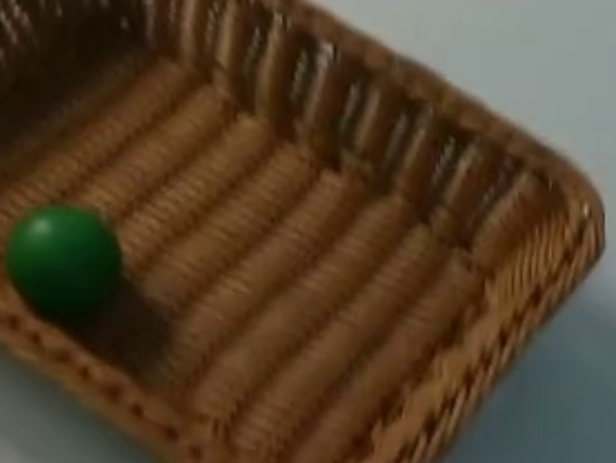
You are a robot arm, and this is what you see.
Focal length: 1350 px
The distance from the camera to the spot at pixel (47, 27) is 63.0 centimeters.
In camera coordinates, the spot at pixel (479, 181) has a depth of 57.1 centimeters.
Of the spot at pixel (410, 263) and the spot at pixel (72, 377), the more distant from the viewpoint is the spot at pixel (410, 263).
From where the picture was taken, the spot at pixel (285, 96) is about 61.1 centimeters away.
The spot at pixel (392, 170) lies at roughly 59.7 centimeters from the camera.
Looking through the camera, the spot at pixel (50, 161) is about 60.8 centimeters away.
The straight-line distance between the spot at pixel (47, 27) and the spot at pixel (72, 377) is 20.8 centimeters.
